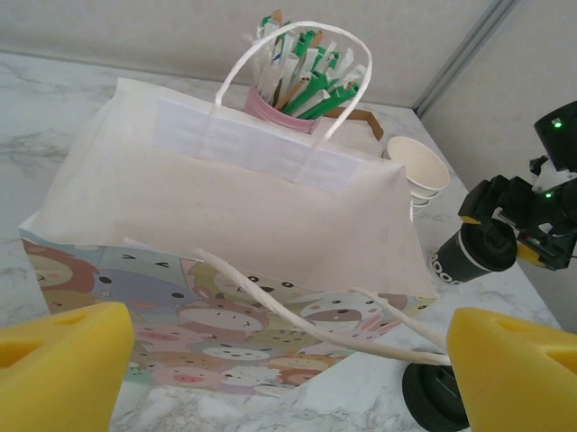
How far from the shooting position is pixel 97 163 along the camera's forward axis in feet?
0.631

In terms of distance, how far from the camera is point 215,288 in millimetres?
178

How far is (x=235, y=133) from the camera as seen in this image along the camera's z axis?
0.243m

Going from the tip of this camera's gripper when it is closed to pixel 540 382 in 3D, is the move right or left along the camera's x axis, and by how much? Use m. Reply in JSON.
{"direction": "right", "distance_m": 0.044}

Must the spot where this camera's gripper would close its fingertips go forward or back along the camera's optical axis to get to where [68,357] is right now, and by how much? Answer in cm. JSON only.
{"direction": "back", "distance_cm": 2.6}

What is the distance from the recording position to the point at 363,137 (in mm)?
694

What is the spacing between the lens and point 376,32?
2.416ft

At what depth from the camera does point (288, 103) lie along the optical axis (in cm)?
43.6

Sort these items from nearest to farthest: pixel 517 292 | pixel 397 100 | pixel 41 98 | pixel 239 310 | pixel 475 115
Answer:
pixel 239 310
pixel 41 98
pixel 517 292
pixel 475 115
pixel 397 100

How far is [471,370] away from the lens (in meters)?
0.083

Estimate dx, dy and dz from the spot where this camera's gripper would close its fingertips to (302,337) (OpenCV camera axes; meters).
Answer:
(0.009, 0.052, 0.138)

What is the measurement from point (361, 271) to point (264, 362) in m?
0.109

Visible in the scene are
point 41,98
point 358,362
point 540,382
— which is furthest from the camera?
point 41,98

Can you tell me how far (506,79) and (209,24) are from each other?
640 mm

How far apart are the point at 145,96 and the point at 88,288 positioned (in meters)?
0.117

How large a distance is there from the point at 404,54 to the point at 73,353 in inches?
35.33

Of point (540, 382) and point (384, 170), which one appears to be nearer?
point (540, 382)

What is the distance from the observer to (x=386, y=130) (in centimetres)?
81.8

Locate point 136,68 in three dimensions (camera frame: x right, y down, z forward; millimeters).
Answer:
(-273, -267, 635)

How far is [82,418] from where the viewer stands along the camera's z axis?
7.4 cm

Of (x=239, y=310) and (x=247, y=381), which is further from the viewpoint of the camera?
(x=247, y=381)

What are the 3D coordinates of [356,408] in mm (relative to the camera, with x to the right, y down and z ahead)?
(83, 230, 416)

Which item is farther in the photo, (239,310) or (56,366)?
(239,310)

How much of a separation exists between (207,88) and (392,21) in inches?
16.09

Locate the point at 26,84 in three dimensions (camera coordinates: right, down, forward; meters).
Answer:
(-0.389, -0.196, 0.520)

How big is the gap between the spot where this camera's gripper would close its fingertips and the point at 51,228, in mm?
121

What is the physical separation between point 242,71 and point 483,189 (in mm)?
506
